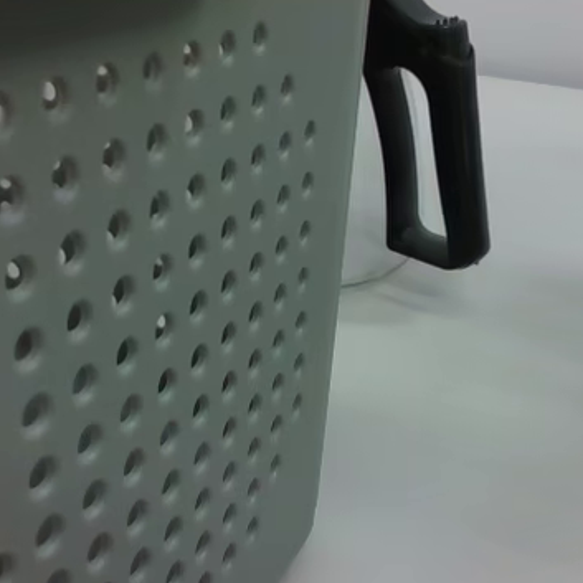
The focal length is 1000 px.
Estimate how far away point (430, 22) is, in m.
0.355
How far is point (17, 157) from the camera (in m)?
0.122
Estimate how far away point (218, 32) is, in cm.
15.2
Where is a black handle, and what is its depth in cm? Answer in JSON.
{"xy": [417, 40], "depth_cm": 35.6}
